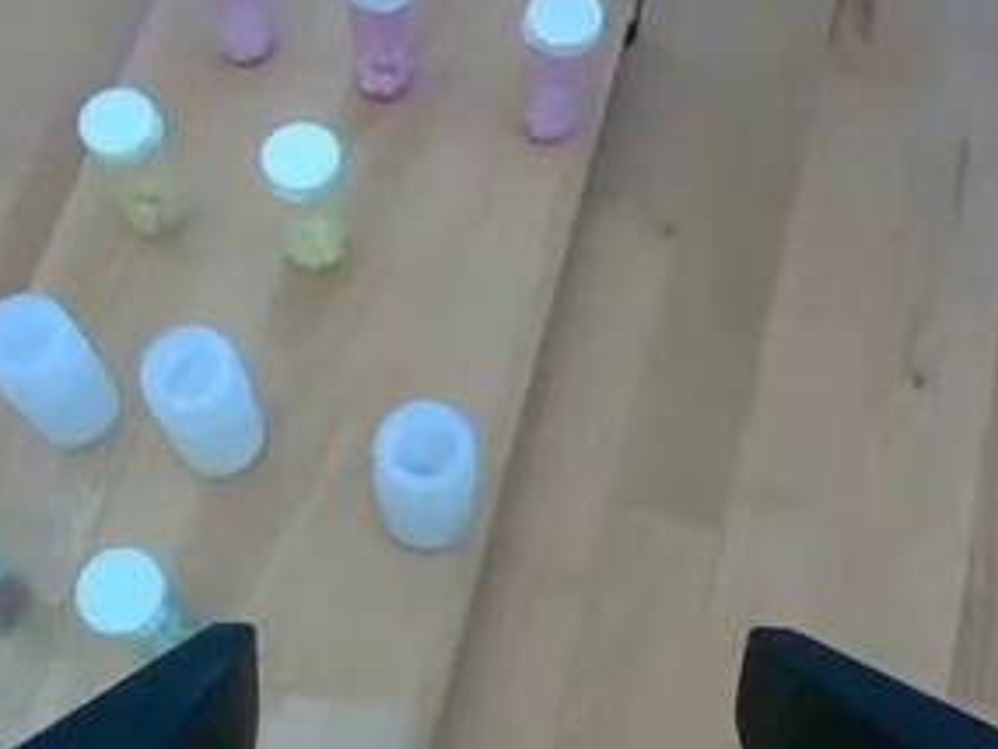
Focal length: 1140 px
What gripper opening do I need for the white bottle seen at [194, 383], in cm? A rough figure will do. ~3 cm
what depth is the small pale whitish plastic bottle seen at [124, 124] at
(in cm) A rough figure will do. ~39 cm
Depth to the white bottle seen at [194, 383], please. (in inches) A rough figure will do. ~14 in
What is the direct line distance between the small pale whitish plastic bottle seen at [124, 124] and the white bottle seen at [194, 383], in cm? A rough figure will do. ~10 cm
